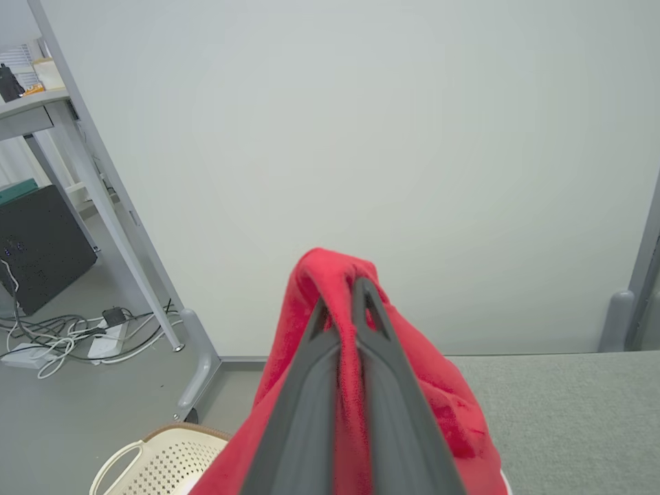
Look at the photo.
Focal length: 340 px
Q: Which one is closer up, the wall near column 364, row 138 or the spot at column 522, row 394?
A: The spot at column 522, row 394
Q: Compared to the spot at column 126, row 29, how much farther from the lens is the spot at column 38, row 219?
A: Around 108.5 cm
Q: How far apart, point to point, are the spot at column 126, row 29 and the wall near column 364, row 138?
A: Around 41.0 cm
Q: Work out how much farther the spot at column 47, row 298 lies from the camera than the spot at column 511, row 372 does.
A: Around 128.2 cm
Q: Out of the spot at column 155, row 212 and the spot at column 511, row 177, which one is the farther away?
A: The spot at column 155, row 212
